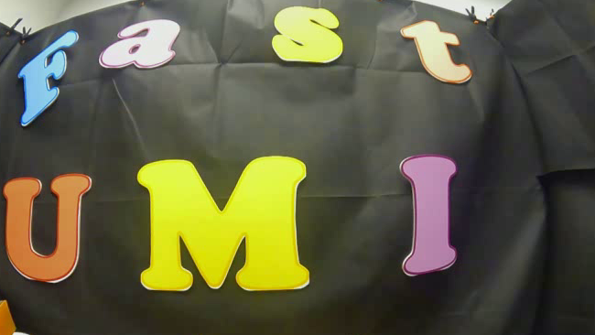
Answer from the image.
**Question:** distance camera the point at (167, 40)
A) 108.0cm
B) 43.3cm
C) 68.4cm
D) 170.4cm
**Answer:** C) 68.4cm

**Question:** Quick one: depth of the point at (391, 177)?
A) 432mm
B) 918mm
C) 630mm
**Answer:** C) 630mm

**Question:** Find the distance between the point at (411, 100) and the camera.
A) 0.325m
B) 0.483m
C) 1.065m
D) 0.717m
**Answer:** D) 0.717m

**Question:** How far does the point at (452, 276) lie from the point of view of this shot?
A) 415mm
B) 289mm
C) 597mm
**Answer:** C) 597mm

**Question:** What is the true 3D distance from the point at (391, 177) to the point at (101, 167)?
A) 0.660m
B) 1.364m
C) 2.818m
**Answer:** A) 0.660m

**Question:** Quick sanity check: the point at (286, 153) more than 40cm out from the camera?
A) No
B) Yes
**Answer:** B) Yes

